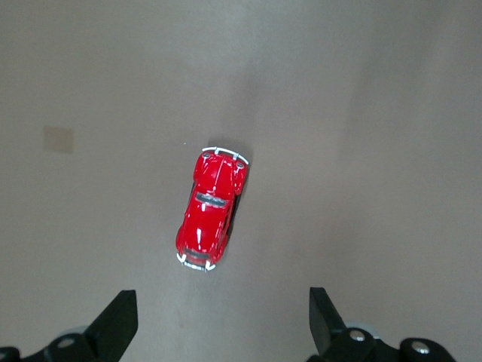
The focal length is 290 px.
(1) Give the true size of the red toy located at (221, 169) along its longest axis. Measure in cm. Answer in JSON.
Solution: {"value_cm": 12}
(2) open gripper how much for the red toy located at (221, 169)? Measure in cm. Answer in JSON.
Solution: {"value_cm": 4}
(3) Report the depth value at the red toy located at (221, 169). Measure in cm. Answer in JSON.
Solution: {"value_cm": 25}
